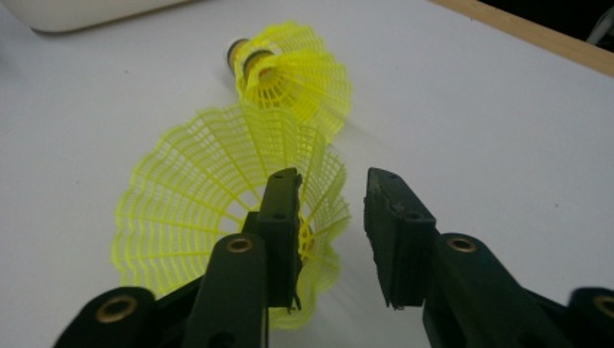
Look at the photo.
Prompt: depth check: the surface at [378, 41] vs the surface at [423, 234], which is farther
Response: I think the surface at [378, 41].

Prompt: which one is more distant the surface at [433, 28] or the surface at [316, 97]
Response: The surface at [433, 28] is more distant.

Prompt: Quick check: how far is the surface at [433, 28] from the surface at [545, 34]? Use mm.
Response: Somewhere around 148mm.

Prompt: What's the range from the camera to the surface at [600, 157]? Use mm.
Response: That's 202mm.

